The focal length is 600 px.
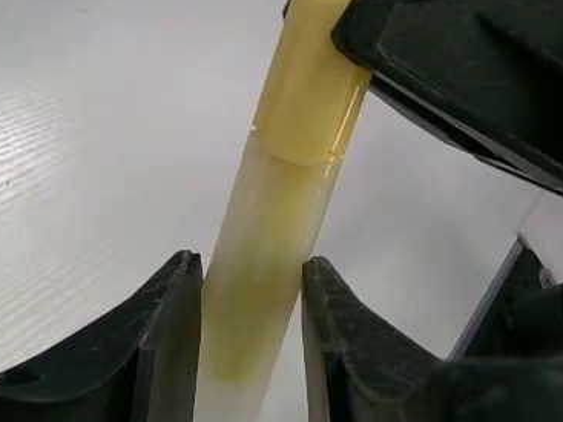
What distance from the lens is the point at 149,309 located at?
4.11 inches

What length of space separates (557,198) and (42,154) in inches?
23.20

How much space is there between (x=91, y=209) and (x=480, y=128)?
241mm

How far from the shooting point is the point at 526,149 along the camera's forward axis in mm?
144

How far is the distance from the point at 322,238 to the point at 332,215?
0.02 meters

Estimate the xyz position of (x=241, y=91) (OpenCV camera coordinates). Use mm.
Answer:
(-29, -87, 436)

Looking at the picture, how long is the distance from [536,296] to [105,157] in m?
0.37

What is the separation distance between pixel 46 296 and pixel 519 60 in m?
0.24

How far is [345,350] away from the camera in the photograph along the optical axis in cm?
8.5

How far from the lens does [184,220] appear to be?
0.36m

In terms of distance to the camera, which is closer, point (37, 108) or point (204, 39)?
point (37, 108)

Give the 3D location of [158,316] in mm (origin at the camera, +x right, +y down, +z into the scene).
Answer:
(-21, 18, 101)

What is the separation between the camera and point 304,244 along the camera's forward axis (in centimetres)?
14.8

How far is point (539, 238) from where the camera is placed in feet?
2.08

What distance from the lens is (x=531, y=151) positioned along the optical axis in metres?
0.14

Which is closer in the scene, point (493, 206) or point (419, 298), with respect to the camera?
point (419, 298)

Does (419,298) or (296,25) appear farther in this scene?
(419,298)

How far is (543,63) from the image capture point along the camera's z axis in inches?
5.52

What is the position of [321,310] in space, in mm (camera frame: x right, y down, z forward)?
(7, 18, 112)

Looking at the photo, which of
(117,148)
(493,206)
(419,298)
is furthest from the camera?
(493,206)

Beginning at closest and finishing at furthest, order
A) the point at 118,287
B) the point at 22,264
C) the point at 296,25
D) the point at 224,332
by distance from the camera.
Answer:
the point at 224,332
the point at 296,25
the point at 22,264
the point at 118,287

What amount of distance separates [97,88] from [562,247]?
1.738ft

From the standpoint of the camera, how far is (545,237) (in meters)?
0.64
